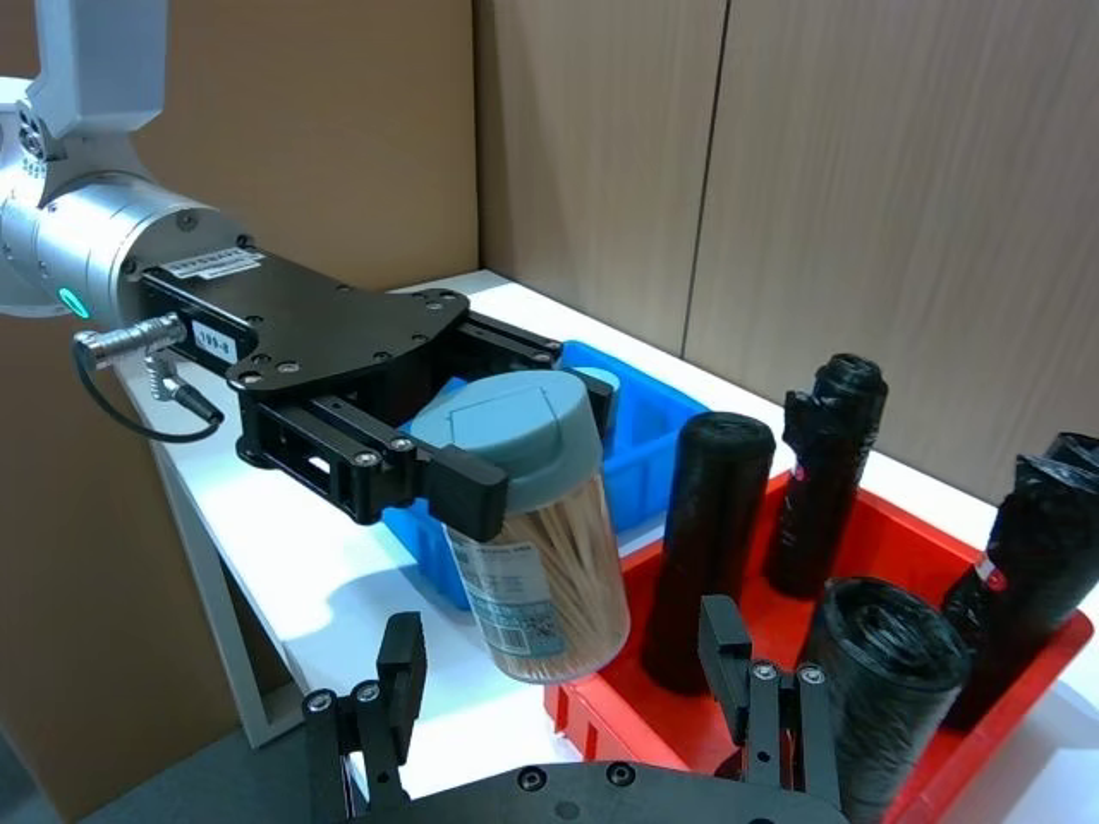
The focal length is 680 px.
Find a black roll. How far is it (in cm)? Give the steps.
Pixel: (723, 450)
Edges: (663, 544), (743, 561)
Size in pixels = sqrt((743 - 663)^2 + (561 - 544)^2) = 82 px
True size: about 4.0 cm
Depth = focal length * true size / size in pixels = 680 * 4.0 / 82 = 33.2 cm
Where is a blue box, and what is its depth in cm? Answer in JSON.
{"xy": [655, 411], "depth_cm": 55.0}
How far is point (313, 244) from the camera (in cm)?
81.9
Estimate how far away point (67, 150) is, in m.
0.23
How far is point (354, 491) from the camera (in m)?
0.16
